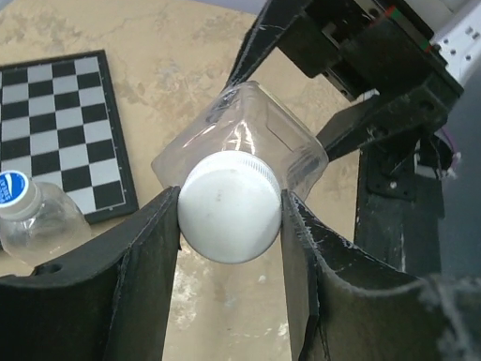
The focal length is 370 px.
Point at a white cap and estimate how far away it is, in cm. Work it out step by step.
Pixel: (229, 201)
Edges: (229, 151), (229, 263)
Size in the image = 263 - 151 = 112 px
True size ≈ 4.1 cm
Distance from the camera = focal length × true size / size in the image = 370 × 4.1 / 112 = 13.5 cm
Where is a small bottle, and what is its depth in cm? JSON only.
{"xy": [41, 224], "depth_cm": 28.4}
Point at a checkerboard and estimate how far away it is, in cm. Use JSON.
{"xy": [41, 119], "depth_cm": 52.3}
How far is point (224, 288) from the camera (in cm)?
43.1
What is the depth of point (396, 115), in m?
0.21
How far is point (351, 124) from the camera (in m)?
0.23
